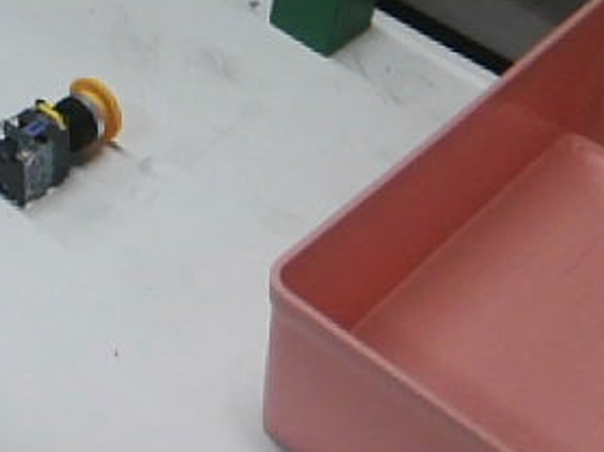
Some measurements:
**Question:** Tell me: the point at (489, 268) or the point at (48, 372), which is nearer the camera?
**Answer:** point at (48, 372)

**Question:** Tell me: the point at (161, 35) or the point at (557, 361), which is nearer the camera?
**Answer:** point at (557, 361)

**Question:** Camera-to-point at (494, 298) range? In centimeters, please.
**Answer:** 57.1

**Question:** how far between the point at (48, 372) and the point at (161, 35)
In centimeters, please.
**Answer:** 27.0

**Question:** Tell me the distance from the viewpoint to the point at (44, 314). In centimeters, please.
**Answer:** 51.8

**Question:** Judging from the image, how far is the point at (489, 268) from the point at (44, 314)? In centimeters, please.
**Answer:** 23.5

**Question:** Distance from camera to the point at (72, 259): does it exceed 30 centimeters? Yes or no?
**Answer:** yes

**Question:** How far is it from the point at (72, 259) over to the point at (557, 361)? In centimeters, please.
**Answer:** 24.8

